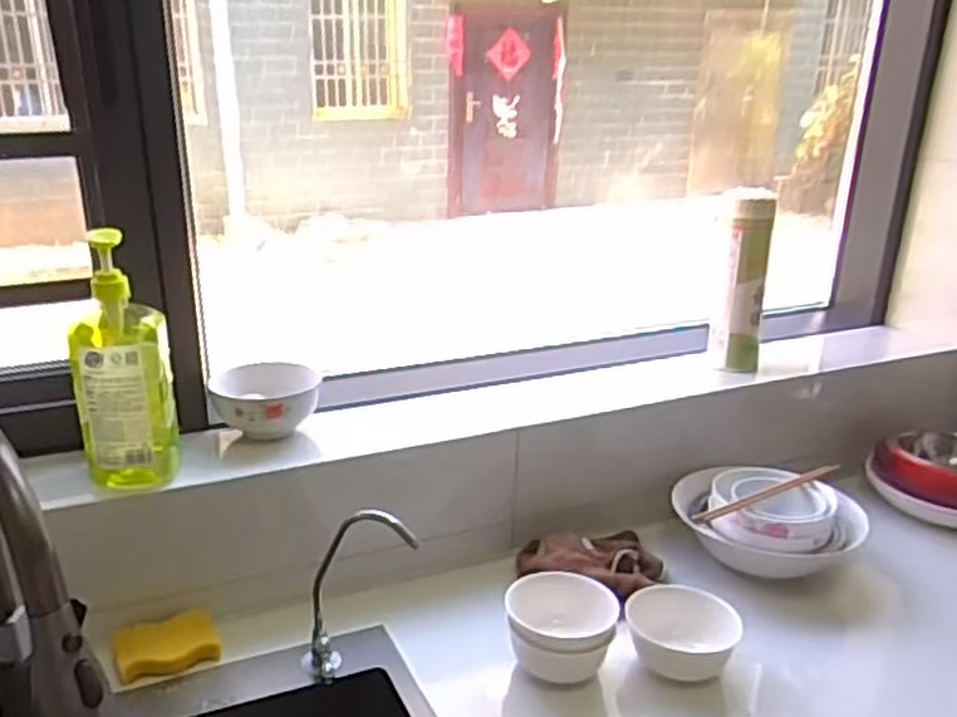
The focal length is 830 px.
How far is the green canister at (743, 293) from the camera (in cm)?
122.9
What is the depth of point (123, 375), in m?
0.851
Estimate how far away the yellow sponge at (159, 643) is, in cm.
91.1
